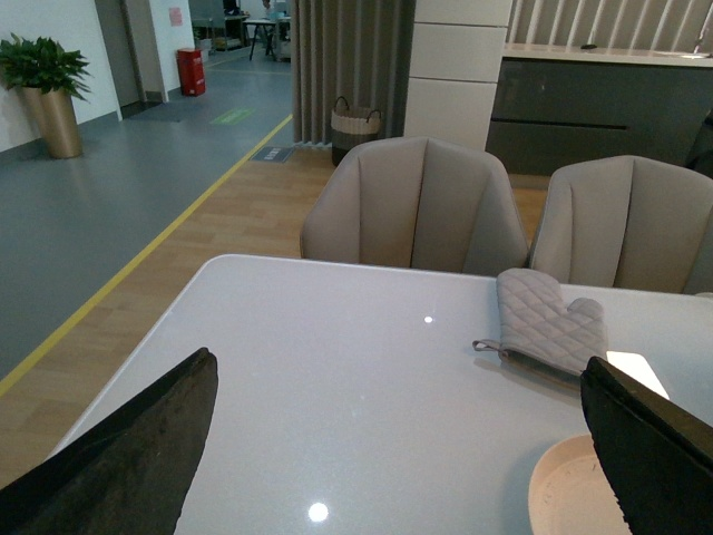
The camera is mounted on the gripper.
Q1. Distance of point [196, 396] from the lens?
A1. 8.8 cm

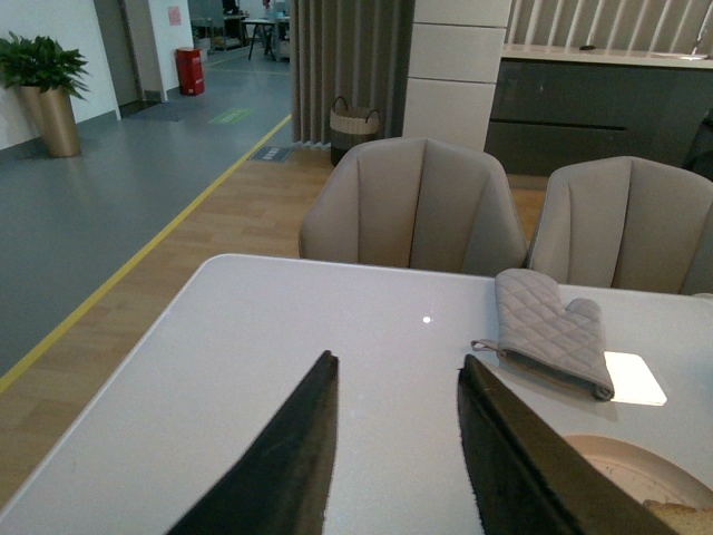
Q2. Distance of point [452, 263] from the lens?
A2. 99.6 cm

